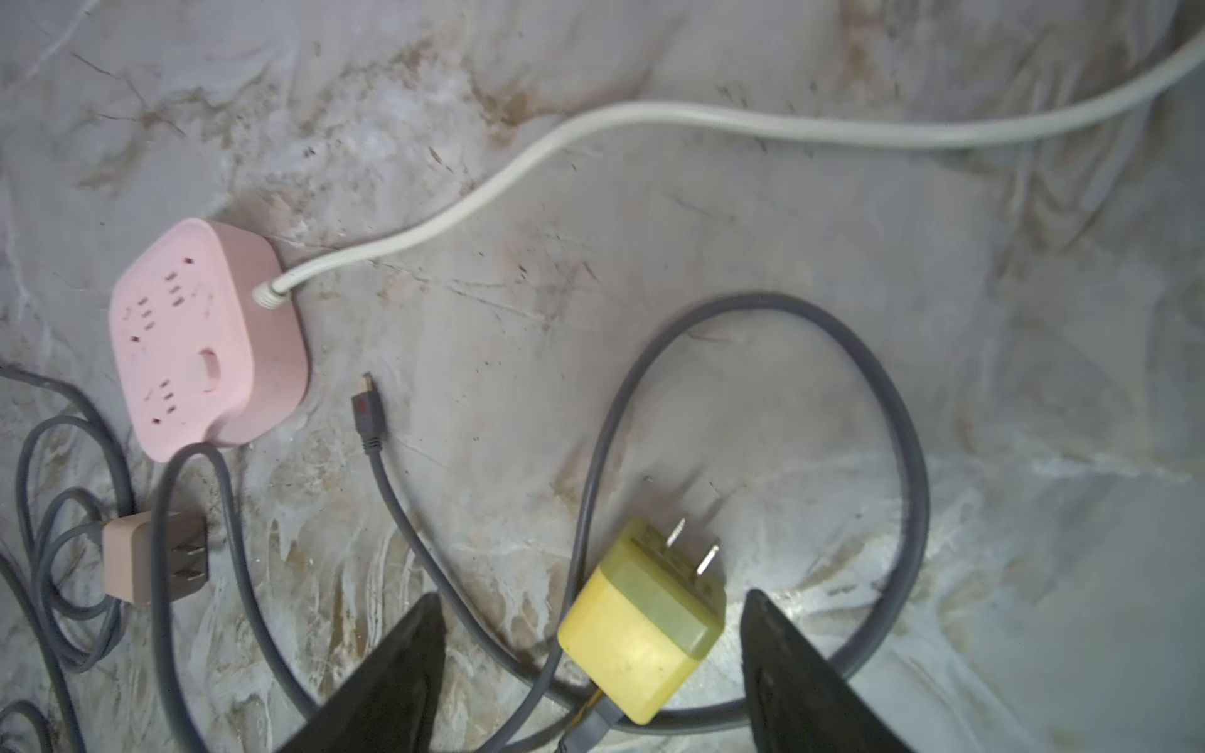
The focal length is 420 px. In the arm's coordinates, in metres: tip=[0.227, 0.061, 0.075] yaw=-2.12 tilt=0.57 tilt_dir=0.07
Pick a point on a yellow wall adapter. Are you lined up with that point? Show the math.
Yellow wall adapter: pixel (642, 626)
Going straight down, the gripper lands at: (650, 531)
Offset right in the image: about -0.001 m
Offset up in the image: about -0.025 m
Image right, in the arm's axes = (cos(yaw), sin(yaw)) = (cos(-2.12), sin(-2.12)) = (-0.522, -0.853)
Image up, in the arm's axes = (-sin(yaw), cos(yaw)) = (0.853, -0.522)
Move = offset right * image right + offset up * image up = -0.001 * (-0.522, -0.853) + (-0.025) * (0.853, -0.522) = (-0.021, 0.014) m
Target = tip + move = (0.227, 0.061) + (-0.021, 0.014) = (0.206, 0.075) m
Length of the move = sqrt((-0.021)^2 + 0.014^2) = 0.025 m
Lined up (within 0.02 m)? 0.025 >= 0.02, so no
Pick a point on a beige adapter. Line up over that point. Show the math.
Beige adapter: pixel (133, 556)
Going straight down, the gripper lands at: (650, 531)
Offset right in the image: about -0.269 m
Offset up in the image: about -0.041 m
Image right, in the arm's axes = (cos(yaw), sin(yaw)) = (cos(-2.12), sin(-2.12)) = (-0.522, -0.853)
Image up, in the arm's axes = (-sin(yaw), cos(yaw)) = (0.853, -0.522)
Move = offset right * image right + offset up * image up = -0.269 * (-0.522, -0.853) + (-0.041) * (0.853, -0.522) = (0.105, 0.251) m
Target = tip + move = (0.227, 0.061) + (0.105, 0.251) = (0.332, 0.312) m
Length of the move = sqrt(0.105^2 + 0.251^2) = 0.272 m
Lined up already (within 0.02 m)? 0.272 >= 0.02, so no
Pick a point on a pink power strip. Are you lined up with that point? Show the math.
Pink power strip: pixel (203, 339)
Going straight down, the gripper lands at: (650, 531)
Offset right in the image: about -0.206 m
Offset up in the image: about 0.065 m
Image right, in the arm's axes = (cos(yaw), sin(yaw)) = (cos(-2.12), sin(-2.12)) = (-0.522, -0.853)
Image up, in the arm's axes = (-sin(yaw), cos(yaw)) = (0.853, -0.522)
Move = offset right * image right + offset up * image up = -0.206 * (-0.522, -0.853) + 0.065 * (0.853, -0.522) = (0.163, 0.142) m
Target = tip + move = (0.227, 0.061) + (0.163, 0.142) = (0.390, 0.203) m
Length of the move = sqrt(0.163^2 + 0.142^2) = 0.216 m
Lined up (within 0.02 m)? 0.216 >= 0.02, so no
